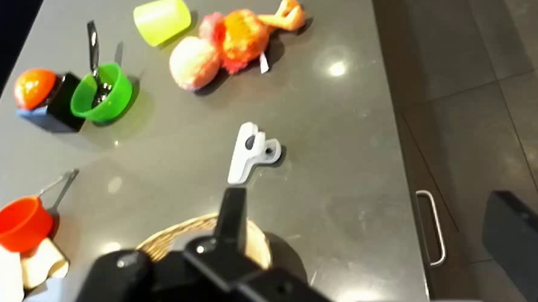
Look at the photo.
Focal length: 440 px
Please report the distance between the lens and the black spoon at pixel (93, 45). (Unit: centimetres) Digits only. 84.8
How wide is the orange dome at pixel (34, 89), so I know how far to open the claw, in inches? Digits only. 3.3
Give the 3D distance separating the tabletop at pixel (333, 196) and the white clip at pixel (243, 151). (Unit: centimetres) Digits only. 14.8
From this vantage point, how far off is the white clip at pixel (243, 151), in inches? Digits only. 23.3
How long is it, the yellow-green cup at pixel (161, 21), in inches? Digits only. 3.9
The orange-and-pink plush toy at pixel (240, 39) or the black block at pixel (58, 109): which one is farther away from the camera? black block
